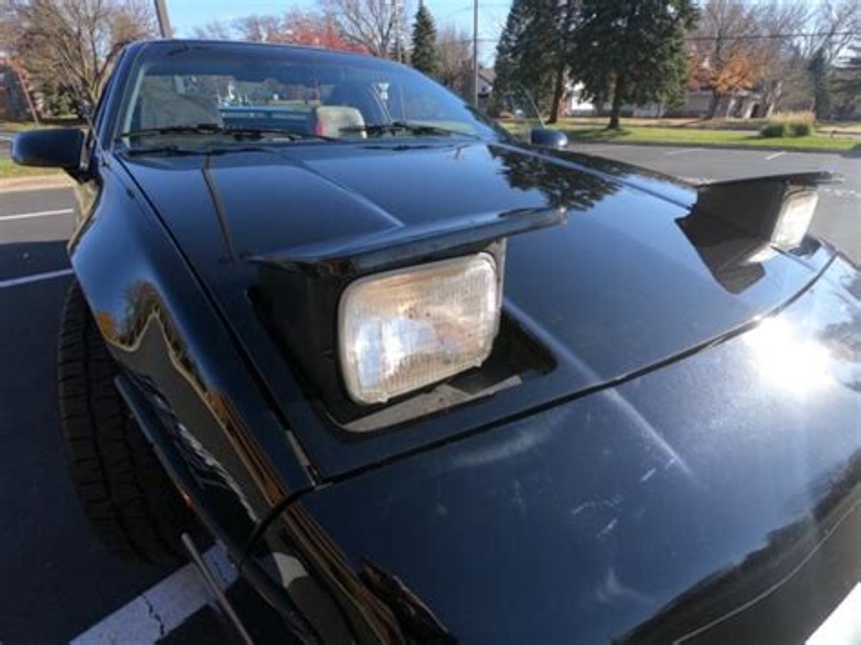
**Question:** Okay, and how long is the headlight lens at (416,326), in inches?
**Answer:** 8.3 in.

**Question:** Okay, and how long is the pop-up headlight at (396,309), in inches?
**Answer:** 14.1 in.

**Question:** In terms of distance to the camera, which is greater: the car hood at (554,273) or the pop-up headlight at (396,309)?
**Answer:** The car hood.

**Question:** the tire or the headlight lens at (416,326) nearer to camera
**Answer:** The headlight lens.

